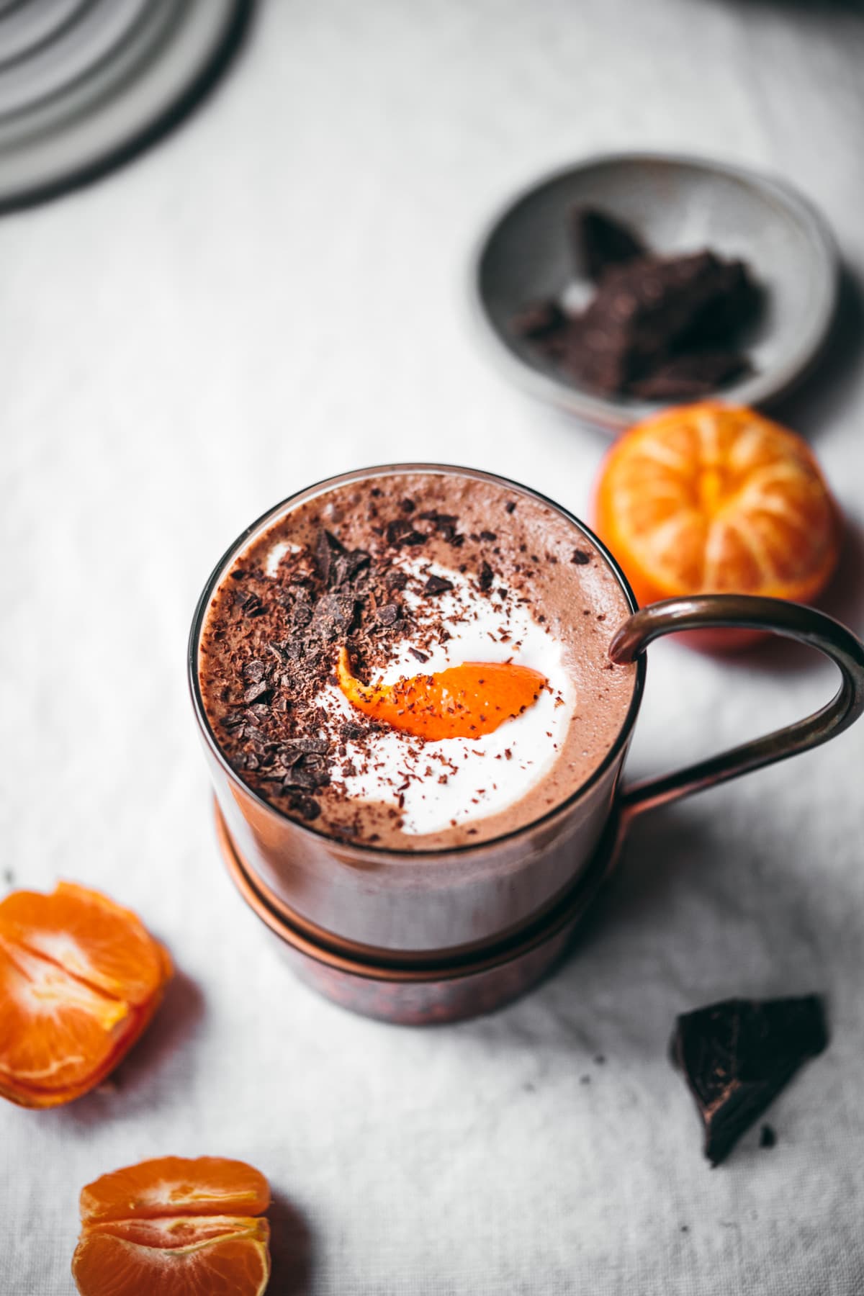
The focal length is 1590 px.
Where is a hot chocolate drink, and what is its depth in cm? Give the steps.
Location: (416, 660)
Edges: (202, 675), (633, 667)
Size in pixels = sqrt((633 - 202)^2 + (675 - 667)^2) = 431 px
Physical size: about 8.1 cm
Distance = focal length * physical size / size in pixels = 1590 * 8.1 / 431 = 29.9 cm
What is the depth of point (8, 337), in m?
0.418
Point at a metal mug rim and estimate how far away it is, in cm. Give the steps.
Location: (393, 471)
Edges: (194, 610), (638, 708)
Size in pixels = sqrt((638 - 194)^2 + (708 - 610)^2) = 455 px
Physical size: about 8.5 cm
Distance = focal length * physical size / size in pixels = 1590 * 8.5 / 455 = 29.7 cm
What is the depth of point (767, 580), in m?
0.356
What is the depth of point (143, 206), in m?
0.441
